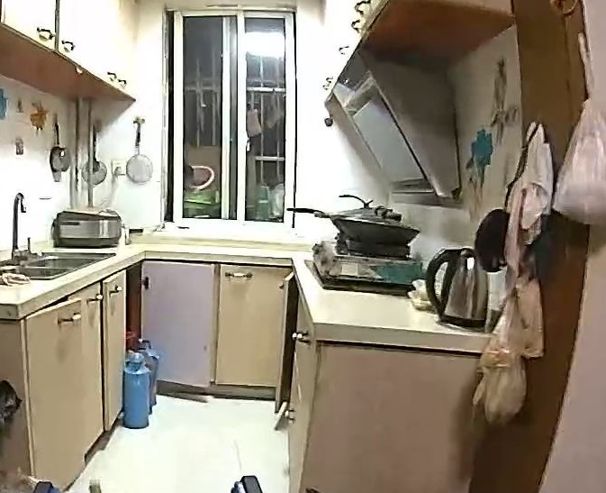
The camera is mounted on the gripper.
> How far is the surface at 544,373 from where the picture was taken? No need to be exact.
Roughly 121 cm.
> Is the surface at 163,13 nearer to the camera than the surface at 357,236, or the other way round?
The surface at 357,236.
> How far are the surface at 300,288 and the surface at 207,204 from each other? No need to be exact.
Roughly 153 cm.
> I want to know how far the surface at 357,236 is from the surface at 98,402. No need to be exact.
Roughly 121 cm.
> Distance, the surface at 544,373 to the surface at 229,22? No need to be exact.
Roughly 282 cm.
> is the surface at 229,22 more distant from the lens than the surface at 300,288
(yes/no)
Yes.
